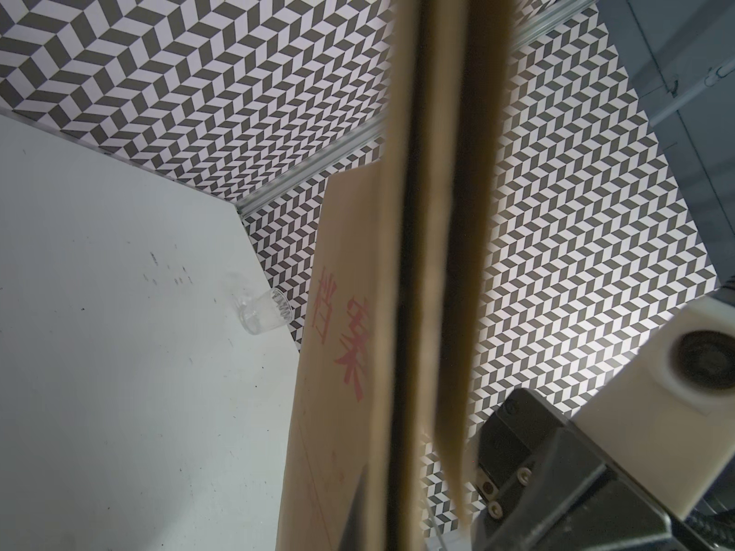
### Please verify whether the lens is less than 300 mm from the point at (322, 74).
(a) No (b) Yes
a

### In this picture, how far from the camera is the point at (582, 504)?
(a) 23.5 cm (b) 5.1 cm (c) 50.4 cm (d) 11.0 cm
d

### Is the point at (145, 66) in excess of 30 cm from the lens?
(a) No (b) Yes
b

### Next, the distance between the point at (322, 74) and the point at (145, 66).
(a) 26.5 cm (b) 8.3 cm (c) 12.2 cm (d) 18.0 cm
a

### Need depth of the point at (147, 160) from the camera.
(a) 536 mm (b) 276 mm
a

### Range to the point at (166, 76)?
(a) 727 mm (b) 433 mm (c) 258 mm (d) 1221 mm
b

